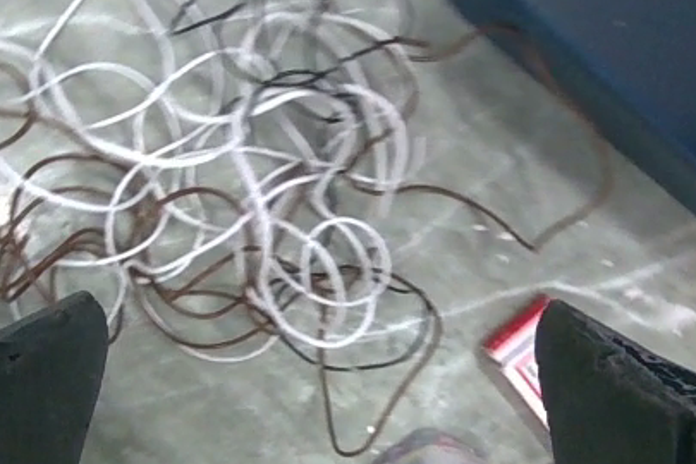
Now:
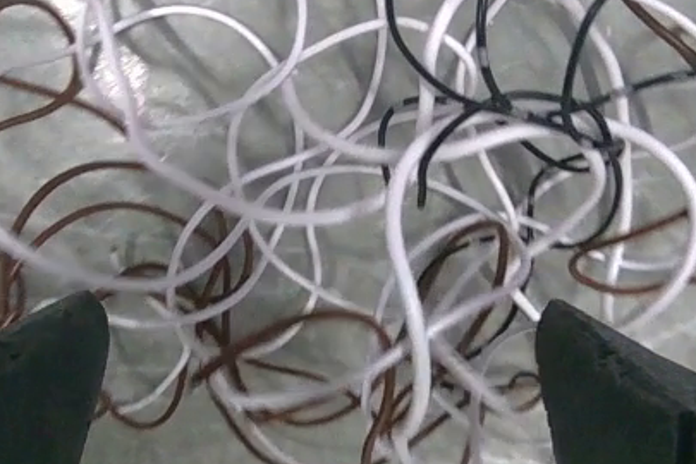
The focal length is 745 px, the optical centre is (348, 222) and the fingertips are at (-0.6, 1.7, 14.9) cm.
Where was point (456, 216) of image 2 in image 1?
[279, 166]
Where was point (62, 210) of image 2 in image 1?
[27, 200]
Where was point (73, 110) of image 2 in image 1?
[30, 136]
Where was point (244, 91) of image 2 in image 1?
[139, 107]
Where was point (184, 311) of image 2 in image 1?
[119, 253]
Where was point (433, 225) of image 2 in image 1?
[266, 172]
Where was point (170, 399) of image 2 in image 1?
[114, 330]
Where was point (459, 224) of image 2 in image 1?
[282, 169]
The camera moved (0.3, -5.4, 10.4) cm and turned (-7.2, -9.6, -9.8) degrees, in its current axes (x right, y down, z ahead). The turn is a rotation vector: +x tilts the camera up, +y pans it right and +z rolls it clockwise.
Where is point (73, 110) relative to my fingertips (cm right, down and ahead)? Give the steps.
Same point in image 1: (30, 136)
Lens distortion: small
Corrected for the turn = (30, 136) rotated by (7.2, 9.6, 9.8) degrees = (188, 5)
Disparity in x = 188 - 73 = 115 px
Pixels from centre = 188 - 348 = -160 px
Depth = (focal length · move right - pixels from centre · move ahead) / disparity = (745 · 0.3 - (-160) · 10.4) / 115 = (223.5 - (-1664)) / 115 = 1887.5 / 115 = 16.4 cm
Right of the camera = (x - centre x) · depth / focal length = (73 - 348) · 16.4 / 745 = -6.1 cm
Down from the camera = (y - centre y) · depth / focal length = (110 - 222) · 16.4 / 745 = -2.5 cm
Offset = (right, down, depth) - fingertips = (-6.1, -2.5, 16.4) - (-0.6, 1.7, 14.9) = (-5.5, -4.2, 1.5) cm
Would the fingertips close on that exact spot? no
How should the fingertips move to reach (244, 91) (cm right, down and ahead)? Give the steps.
Same point in image 1: (139, 107)
Lens distortion: small
Corrected for the turn = (139, 107) rotated by (7.2, 9.6, 9.8) degrees = (294, -10)
Disparity in y = -10 - 91 = -101 px
Pixels from centre = -10 - 222 = -232 px
Depth = (focal length · move down - pixels from centre · move ahead) / disparity = (745 · (-5.4) - (-232) · 10.4) / (-101) = (-4023 - (-2412.8)) / (-101) = -1610.2 / (-101) = 15.9 cm
Right of the camera = (x - centre x) · depth / focal length = (244 - 348) · 15.9 / 745 = -2.2 cm
Down from the camera = (y - centre y) · depth / focal length = (91 - 222) · 15.9 / 745 = -2.8 cm
Offset = (right, down, depth) - fingertips = (-2.2, -2.8, 15.9) - (-0.6, 1.7, 14.9) = (-1.6, -4.5, 1.0) cm
Would the fingertips close on that exact spot? no
